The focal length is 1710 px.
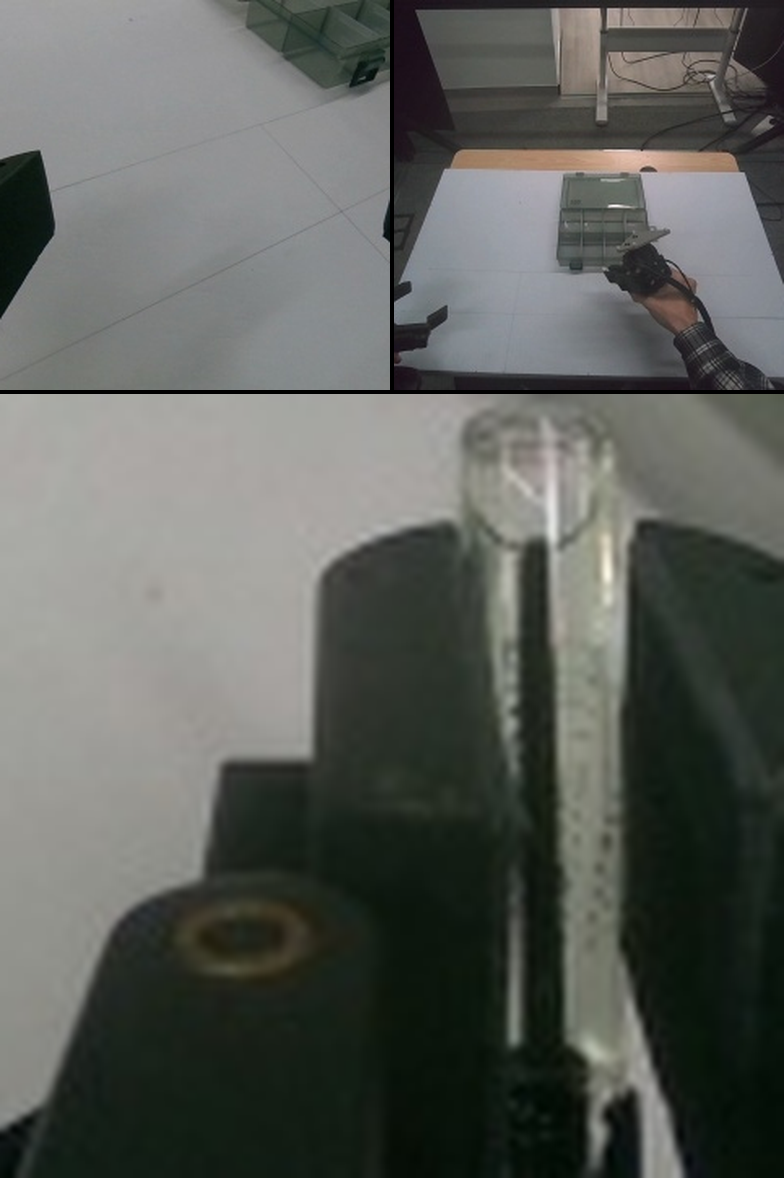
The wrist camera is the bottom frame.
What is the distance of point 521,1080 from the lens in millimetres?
89

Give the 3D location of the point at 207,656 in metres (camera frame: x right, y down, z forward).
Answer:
(-0.020, -0.014, 0.181)

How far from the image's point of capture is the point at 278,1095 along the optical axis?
0.064m

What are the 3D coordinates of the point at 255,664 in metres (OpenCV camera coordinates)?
(-0.015, -0.013, 0.181)

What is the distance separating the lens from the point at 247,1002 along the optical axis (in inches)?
2.70

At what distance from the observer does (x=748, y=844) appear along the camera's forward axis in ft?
0.247

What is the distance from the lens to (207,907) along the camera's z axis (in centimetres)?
7.5

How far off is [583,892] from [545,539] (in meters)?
0.019

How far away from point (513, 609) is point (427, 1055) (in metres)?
0.025

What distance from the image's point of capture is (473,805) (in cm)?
7.7

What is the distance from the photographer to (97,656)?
183 millimetres

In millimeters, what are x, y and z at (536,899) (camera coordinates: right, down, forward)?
(8, 6, 91)

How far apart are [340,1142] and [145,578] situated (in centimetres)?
13.1

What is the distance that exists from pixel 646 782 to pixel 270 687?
9.3 cm

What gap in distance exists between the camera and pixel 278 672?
18.0 cm

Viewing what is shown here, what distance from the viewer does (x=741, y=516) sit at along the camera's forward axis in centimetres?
17.9
